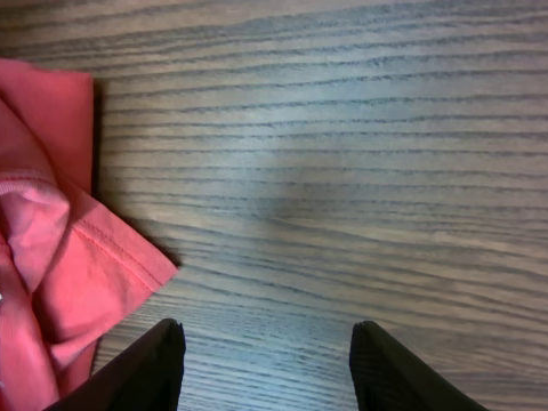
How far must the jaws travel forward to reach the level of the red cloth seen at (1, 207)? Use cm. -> Approx. 9.3 cm
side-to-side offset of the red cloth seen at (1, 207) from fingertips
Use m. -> Left 0.132 m
